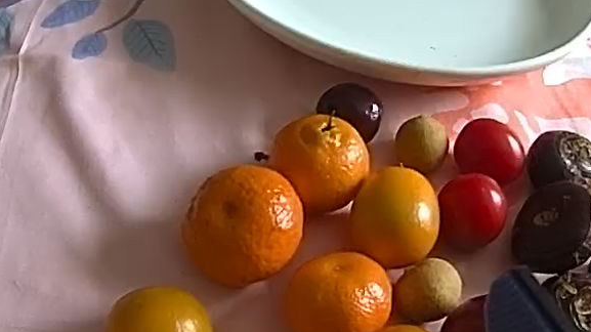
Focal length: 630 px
<question>If I tell someone standing where the camera is to look left of the dark cherry at (349, 100) to find the small orange fruit at (241, 230), is that correct advice?</question>
<answer>yes</answer>
<question>Moving the small orange fruit at (241, 230) only sideways to close the gap with the dark cherry at (349, 100), does it go right or left?</question>
<answer>right</answer>
